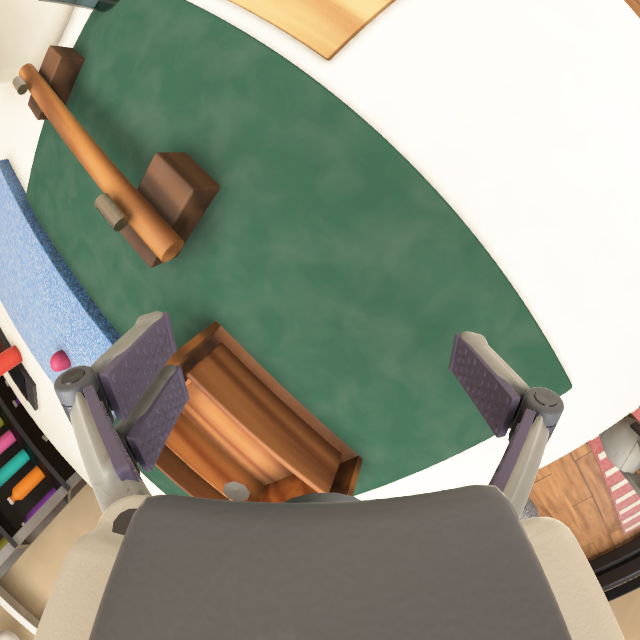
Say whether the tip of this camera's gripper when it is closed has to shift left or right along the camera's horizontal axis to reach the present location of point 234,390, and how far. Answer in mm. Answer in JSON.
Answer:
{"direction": "left", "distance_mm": 87}

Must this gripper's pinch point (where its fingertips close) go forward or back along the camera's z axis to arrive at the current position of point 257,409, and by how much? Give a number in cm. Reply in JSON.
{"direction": "forward", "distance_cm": 19.2}

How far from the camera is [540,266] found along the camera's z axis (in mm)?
223

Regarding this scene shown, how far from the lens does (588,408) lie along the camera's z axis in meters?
0.254

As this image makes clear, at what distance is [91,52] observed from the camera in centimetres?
23.3

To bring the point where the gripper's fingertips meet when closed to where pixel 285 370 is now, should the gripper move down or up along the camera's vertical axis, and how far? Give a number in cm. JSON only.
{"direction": "down", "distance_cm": 3.9}

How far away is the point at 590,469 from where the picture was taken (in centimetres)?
108.4

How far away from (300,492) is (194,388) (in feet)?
0.619

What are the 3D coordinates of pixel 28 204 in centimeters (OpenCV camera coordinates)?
(-53.1, -21.0, 37.8)

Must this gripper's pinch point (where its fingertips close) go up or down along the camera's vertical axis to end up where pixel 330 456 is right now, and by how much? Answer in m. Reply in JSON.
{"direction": "down", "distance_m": 0.146}

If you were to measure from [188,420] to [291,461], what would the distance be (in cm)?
19.8

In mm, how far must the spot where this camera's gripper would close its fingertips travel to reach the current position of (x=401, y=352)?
175

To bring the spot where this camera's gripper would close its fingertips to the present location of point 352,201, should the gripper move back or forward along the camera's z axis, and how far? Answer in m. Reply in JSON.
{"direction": "forward", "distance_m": 0.112}

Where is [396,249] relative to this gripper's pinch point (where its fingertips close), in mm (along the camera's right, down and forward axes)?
(64, -73, 118)

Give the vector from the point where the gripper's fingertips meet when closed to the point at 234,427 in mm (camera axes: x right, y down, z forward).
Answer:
(-112, 128, 264)

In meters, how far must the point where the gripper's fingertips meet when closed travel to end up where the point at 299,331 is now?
0.180

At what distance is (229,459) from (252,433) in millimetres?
172

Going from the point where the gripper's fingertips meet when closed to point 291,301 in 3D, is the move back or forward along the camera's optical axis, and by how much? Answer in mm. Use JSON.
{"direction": "forward", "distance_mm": 168}

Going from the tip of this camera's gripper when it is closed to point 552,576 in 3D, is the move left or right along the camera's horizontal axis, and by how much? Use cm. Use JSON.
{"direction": "right", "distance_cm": 3.3}

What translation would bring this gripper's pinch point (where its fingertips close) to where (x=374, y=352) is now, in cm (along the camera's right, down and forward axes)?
(5.3, 1.6, 16.4)
